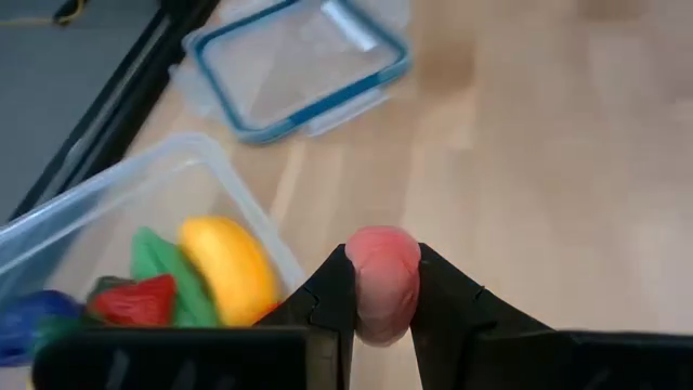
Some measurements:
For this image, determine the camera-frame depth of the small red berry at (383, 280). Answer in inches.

3.3 in

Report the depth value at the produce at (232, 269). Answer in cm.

19.1 cm

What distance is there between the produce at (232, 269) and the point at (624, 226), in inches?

9.3 in

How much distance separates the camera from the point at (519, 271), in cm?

20.8 cm

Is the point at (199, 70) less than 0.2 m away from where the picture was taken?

No

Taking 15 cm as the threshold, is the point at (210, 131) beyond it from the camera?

Yes

